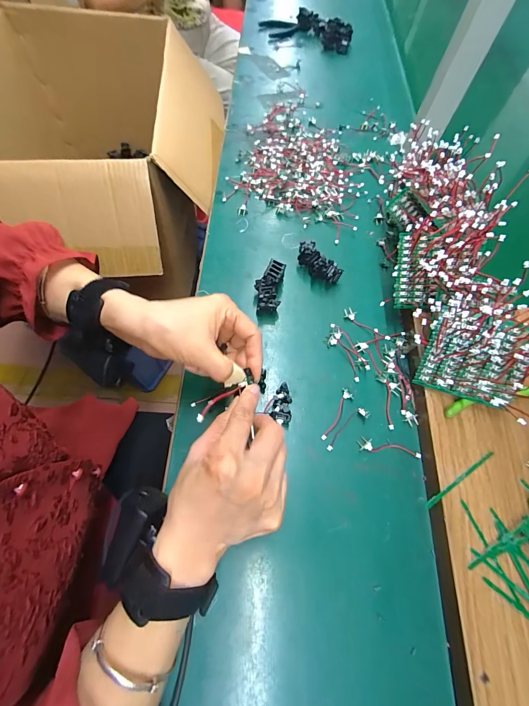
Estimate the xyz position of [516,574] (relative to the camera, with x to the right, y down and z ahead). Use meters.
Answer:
(0.205, 0.180, 0.262)

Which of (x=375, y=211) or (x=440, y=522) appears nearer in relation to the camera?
(x=440, y=522)

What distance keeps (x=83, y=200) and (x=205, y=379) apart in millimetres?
366

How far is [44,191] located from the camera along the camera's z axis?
473 mm

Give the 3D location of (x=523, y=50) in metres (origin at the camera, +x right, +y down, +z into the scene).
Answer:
(0.745, -0.868, 0.905)

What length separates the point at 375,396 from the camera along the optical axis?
1.142ft

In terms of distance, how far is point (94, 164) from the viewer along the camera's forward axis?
1.537 ft

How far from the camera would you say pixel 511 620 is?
0.251 m

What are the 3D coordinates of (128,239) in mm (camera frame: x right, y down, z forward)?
(-222, -186, 514)

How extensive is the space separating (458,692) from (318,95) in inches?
32.67

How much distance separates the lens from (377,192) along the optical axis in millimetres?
479

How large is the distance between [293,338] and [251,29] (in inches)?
31.37

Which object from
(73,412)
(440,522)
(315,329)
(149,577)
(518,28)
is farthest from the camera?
(518,28)

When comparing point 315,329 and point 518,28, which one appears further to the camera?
point 518,28

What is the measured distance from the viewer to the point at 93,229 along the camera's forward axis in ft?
1.649

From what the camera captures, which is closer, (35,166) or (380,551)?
(380,551)

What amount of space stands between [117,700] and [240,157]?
62.0 centimetres

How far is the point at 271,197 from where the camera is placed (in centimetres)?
46.8

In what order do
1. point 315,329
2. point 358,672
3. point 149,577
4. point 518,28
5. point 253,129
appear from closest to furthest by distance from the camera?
point 149,577 < point 358,672 < point 315,329 < point 253,129 < point 518,28

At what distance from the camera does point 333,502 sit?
303 millimetres

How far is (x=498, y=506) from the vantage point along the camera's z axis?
286 mm

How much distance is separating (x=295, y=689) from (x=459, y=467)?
0.228 m

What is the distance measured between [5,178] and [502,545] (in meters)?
0.738
